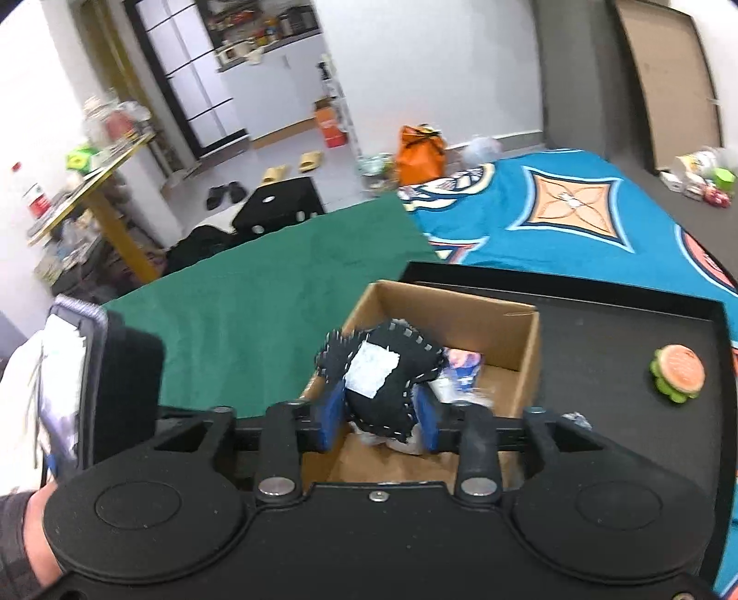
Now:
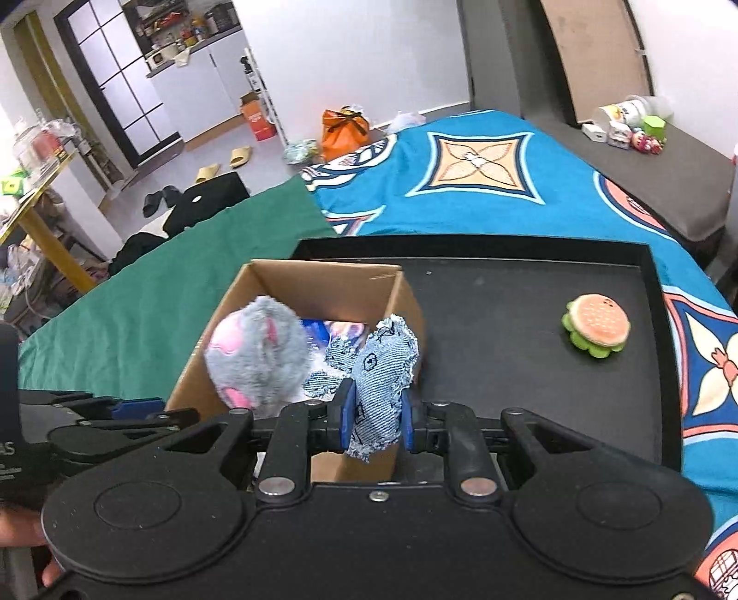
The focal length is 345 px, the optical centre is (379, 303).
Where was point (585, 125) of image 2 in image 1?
[662, 173]
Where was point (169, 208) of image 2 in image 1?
[234, 204]
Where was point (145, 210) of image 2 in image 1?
[208, 202]
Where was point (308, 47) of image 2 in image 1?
[389, 61]
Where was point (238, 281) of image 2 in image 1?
[365, 299]
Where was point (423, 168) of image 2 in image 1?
[521, 203]
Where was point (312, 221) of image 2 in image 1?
[413, 243]
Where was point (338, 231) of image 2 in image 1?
[441, 256]
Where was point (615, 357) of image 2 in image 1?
[690, 403]
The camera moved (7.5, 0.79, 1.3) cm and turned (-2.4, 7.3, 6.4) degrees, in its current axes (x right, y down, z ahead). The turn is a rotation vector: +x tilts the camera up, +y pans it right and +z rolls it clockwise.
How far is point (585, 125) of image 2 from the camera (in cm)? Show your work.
In image 1: (662, 173)
Lens distortion: too large to triangulate
Estimated depth ≈ 53.7 cm
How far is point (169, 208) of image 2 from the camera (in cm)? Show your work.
In image 1: (234, 204)
Lens distortion: too large to triangulate
Estimated depth ≈ 170.7 cm
